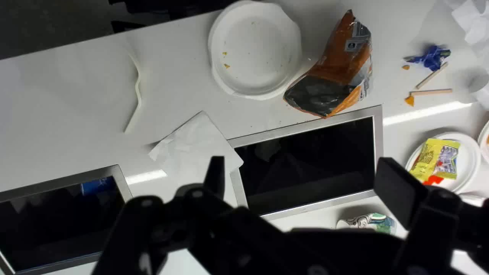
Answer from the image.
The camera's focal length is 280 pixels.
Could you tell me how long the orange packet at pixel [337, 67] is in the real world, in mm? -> About 143 millimetres
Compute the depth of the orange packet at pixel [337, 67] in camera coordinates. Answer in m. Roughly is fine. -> About 0.35 metres
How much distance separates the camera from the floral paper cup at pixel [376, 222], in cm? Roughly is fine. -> About 54 centimetres
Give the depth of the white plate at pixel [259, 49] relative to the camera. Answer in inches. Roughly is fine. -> About 17 inches
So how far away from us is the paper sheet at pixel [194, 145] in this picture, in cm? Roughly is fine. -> About 49 centimetres
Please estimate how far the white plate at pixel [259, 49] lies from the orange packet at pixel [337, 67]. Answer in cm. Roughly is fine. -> About 14 centimetres
